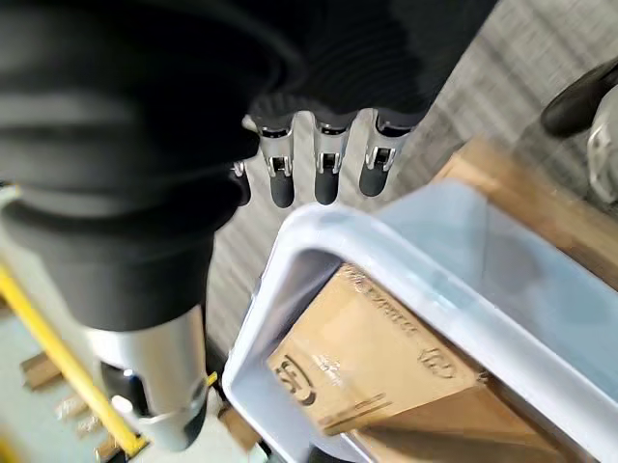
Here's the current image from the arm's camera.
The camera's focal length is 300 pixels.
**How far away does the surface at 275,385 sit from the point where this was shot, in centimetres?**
Around 50.1 cm.

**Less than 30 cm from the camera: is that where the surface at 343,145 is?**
Yes.

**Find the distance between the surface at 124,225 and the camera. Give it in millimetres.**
Around 52 mm.

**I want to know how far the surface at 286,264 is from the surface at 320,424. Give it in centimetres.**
Around 28.8 cm.

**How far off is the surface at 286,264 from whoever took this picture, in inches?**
Around 10.2 in.

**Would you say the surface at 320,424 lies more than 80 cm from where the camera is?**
No.

